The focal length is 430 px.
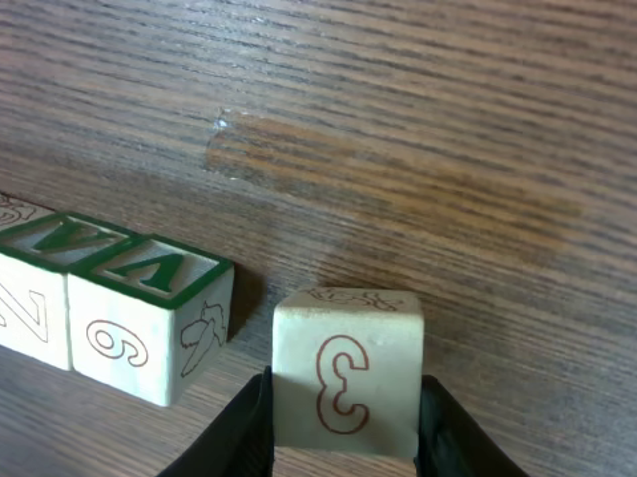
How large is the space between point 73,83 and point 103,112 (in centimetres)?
1.1

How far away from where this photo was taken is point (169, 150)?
0.119m

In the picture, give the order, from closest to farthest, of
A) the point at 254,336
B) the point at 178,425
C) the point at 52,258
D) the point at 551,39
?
the point at 551,39 < the point at 52,258 < the point at 254,336 < the point at 178,425

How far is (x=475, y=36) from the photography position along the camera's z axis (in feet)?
0.283

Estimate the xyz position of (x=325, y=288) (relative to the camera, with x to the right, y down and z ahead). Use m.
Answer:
(0.002, 0.012, 0.107)

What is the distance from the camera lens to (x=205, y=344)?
11.9 centimetres

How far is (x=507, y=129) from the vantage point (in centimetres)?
9.0

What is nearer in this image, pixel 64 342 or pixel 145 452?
pixel 64 342

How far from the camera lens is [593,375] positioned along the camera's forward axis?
0.102 meters

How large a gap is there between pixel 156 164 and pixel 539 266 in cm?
10.2

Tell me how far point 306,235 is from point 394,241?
0.076ft

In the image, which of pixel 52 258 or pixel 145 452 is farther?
pixel 145 452

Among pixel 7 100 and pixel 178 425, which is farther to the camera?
pixel 178 425

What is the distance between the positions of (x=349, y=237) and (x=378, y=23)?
50mm

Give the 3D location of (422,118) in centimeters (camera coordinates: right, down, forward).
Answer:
(2.3, -2.7, 9.5)

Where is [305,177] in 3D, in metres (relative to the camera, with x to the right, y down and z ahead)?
(-0.003, -0.015, 0.109)

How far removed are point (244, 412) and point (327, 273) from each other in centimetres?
4.8

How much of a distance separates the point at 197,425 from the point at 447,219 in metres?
0.113

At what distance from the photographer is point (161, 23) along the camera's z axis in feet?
0.353

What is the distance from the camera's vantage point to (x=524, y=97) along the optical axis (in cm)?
8.7

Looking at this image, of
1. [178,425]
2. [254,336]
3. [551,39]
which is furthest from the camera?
[178,425]

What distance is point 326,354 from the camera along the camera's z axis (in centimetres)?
8.6

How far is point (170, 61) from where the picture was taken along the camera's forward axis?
0.110 m
